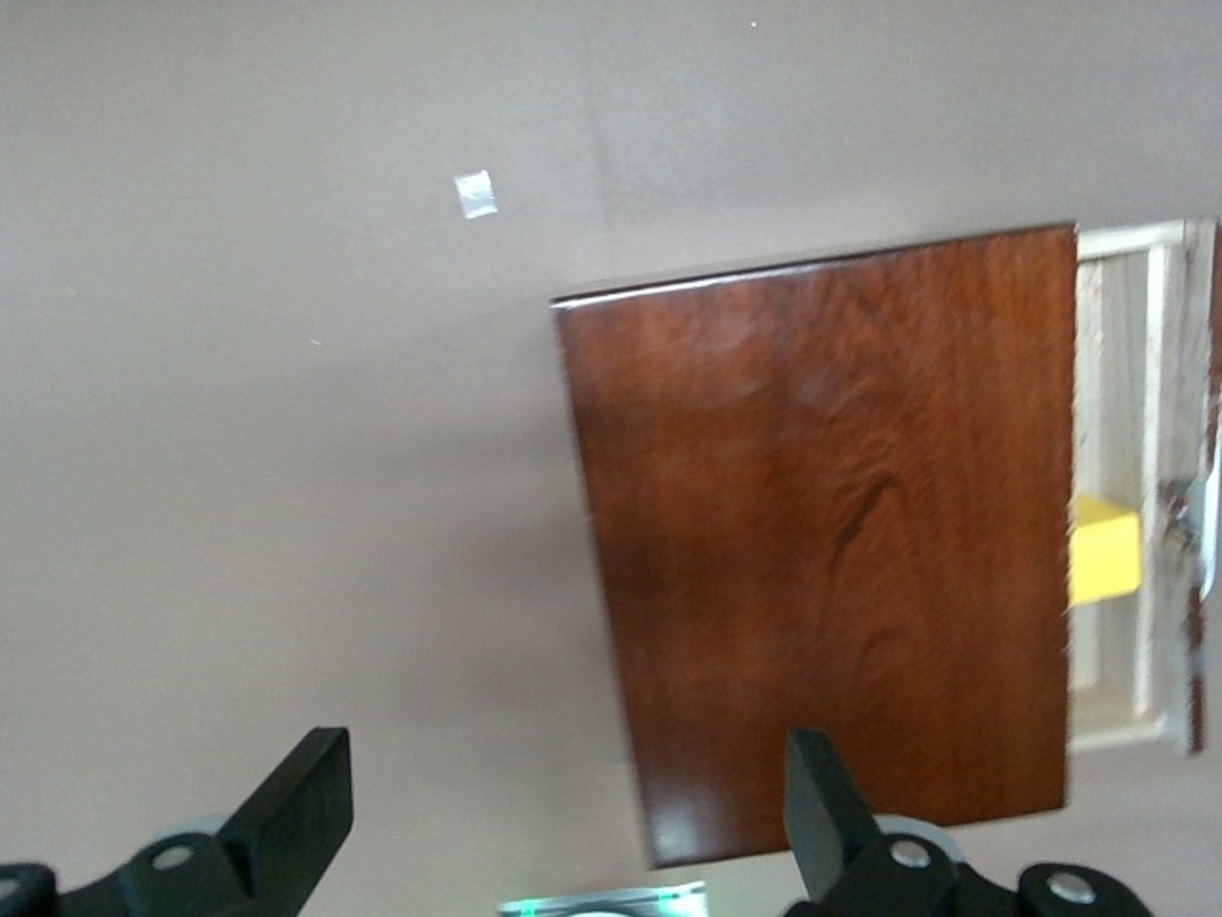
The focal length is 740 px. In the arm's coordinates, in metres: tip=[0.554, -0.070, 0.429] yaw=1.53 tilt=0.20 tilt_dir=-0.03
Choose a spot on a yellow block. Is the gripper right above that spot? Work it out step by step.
Yellow block: pixel (1104, 543)
Going straight down, the gripper lands at: (595, 465)
Offset right in the picture: about 0.300 m
Offset up in the picture: about -0.066 m
Picture right, in the arm's axes = (cos(yaw), sin(yaw)) = (cos(1.53), sin(1.53)) = (0.041, 0.999)
Picture up, in the arm's axes = (-sin(yaw), cos(yaw)) = (-0.999, 0.041)
Move = offset right * picture right + offset up * picture up = 0.300 * (0.041, 0.999) + (-0.066) * (-0.999, 0.041) = (0.078, 0.297) m
Goal = tip + move = (0.554, -0.070) + (0.078, 0.297) = (0.632, 0.227) m
Distance to move = sqrt(0.078^2 + 0.297^2) = 0.307 m
Lined up (within 0.02 m)? 0.307 >= 0.02, so no
